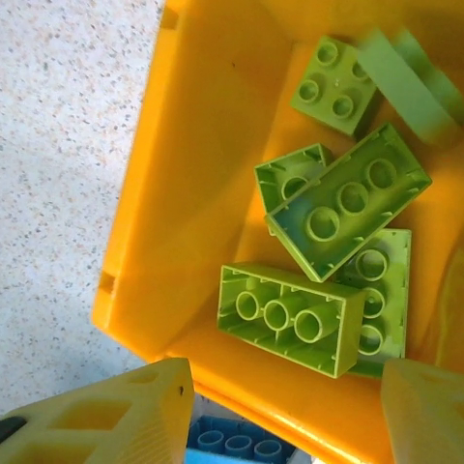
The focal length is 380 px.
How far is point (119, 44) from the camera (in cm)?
22.6
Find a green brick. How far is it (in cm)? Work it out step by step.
Position in the image: (336, 94)
Opposite edges: (306, 69), (377, 104)
Size in pixels = √((377 − 306)² + (104 − 69)²) = 79 px
Physical size ≈ 3.3 cm
Distance = focal length × physical size ÷ size in pixels = 380 × 3.3 ÷ 79 = 15.9 cm
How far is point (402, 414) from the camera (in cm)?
7.9
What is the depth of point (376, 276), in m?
0.16
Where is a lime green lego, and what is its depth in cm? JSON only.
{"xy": [303, 321], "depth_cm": 15.4}
